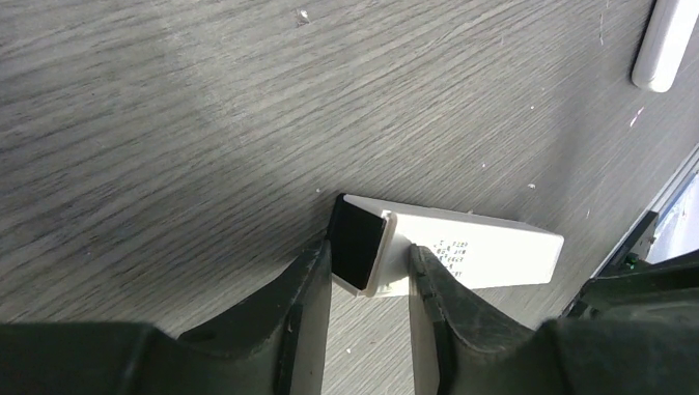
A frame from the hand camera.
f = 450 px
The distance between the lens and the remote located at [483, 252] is 18 centimetres.
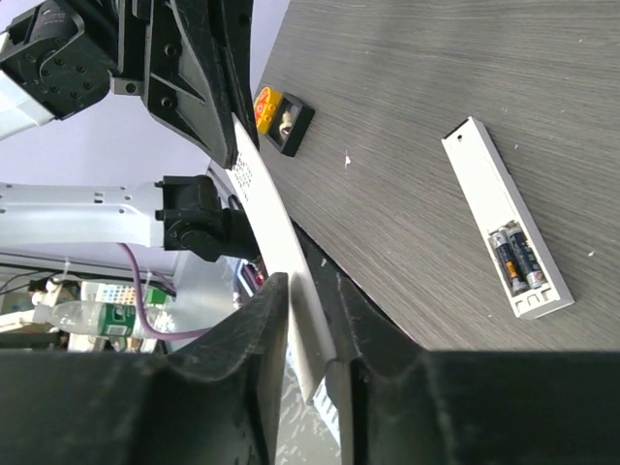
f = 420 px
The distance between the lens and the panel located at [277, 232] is 17 centimetres.
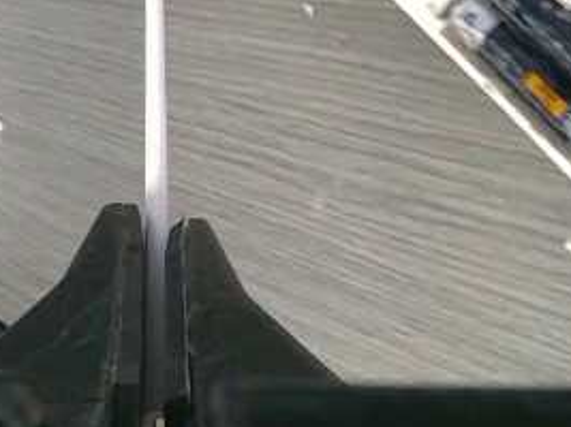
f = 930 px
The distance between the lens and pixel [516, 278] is 23 centimetres.
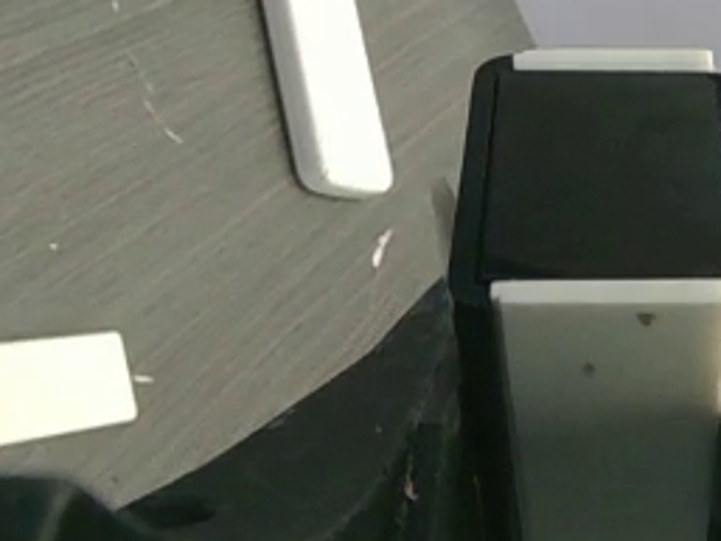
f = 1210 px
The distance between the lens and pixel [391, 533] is 8 centimetres.
